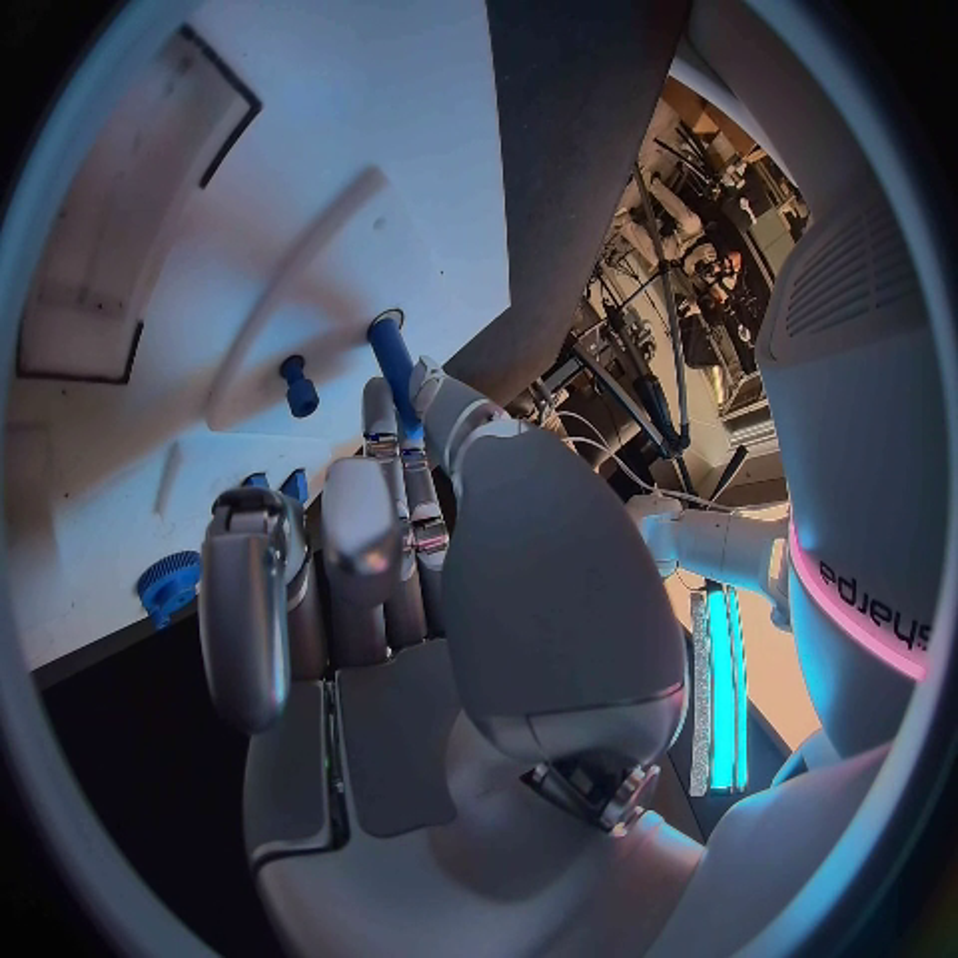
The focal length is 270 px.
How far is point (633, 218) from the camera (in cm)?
166.9
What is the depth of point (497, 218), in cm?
12.5
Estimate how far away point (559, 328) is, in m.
0.402
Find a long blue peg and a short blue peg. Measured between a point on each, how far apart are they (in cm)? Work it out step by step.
Long blue peg: pixel (394, 372), depth ≈ 12.6 cm
Short blue peg: pixel (298, 386), depth ≈ 9.9 cm
Difference in the image plane ≈ 3.8 cm
Depth difference = 12.6 − 9.9 = 2.7 cm
Straight-line distance = √(difference in the image plane² + depth difference²) = √(3.8² + 2.7²) = 4.7 cm
